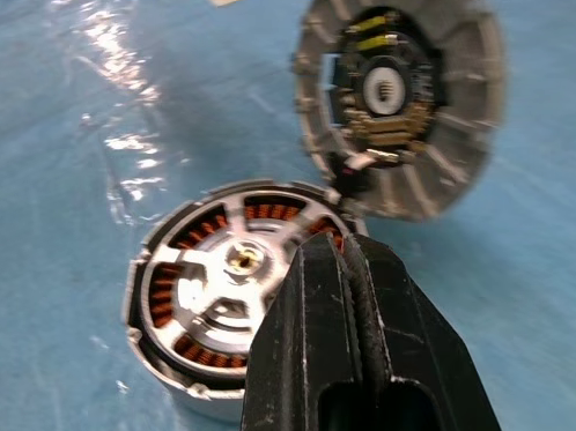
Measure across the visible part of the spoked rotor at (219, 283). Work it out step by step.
True size ≈ 9.2 cm
Edge pixels: (158, 378), (284, 183)
Apparent size = √((284 - 158)² + (378 - 183)²) = 232 px
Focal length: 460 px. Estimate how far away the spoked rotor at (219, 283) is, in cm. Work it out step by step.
Distance = focal length × true size / apparent size = 460 × 9.2 / 232 = 18.2 cm
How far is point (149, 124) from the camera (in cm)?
29.1
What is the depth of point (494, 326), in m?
0.17
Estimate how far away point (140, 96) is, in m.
0.31
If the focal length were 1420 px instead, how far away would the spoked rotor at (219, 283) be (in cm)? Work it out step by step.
Distance = focal length × true size / apparent size = 1420 × 9.2 / 232 = 56.3 cm
